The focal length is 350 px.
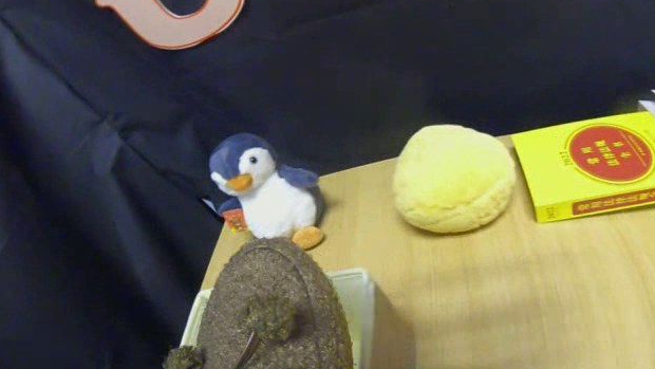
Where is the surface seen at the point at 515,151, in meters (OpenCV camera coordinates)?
(0.290, -0.074, 0.491)

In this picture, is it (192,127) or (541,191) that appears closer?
(541,191)

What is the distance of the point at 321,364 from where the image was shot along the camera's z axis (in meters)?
0.112

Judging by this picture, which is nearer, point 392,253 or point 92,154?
point 392,253

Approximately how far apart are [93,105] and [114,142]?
5.42 inches

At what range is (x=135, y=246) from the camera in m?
0.802

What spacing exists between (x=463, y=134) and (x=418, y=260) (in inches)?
7.88

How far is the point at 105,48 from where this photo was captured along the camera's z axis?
629 mm

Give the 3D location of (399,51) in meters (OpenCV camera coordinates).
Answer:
(0.118, -0.266, 0.544)

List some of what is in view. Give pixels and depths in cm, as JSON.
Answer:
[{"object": "worktop", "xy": [542, 343], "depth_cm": 27.7}, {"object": "plush penguin", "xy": [265, 189], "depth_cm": 50.2}, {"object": "yellow cushion", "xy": [452, 179], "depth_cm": 38.6}, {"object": "open storage box", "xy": [373, 311], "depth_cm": 23.0}, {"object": "brown fuzzy shoe", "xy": [267, 353], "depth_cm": 11.8}]

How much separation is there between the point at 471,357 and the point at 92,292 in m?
0.832

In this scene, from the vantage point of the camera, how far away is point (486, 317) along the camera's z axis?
33.1 centimetres

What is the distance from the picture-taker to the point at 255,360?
117mm

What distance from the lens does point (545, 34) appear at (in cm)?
43.7

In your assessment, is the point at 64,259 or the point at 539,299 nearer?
the point at 539,299

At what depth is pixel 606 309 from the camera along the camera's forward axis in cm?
26.7

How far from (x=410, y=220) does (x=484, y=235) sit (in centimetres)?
10.2

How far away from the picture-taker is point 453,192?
0.384 meters
